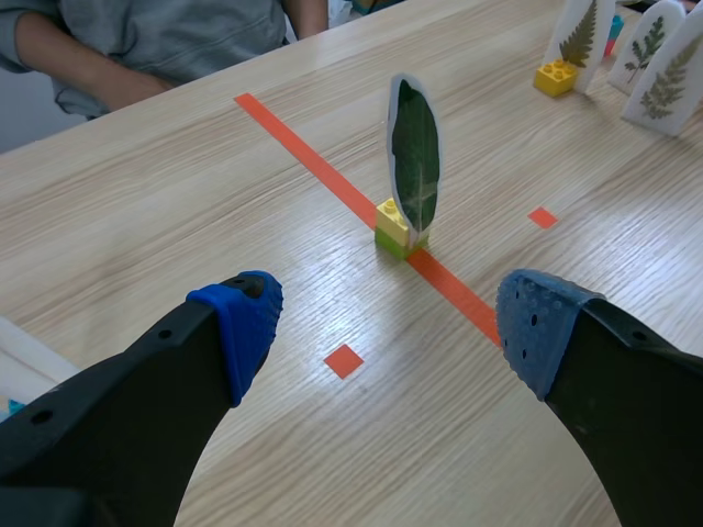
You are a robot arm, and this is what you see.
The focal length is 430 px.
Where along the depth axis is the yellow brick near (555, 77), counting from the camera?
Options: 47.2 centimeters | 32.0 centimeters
47.2 centimeters
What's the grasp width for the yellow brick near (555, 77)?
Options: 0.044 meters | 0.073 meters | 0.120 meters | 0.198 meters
0.044 meters
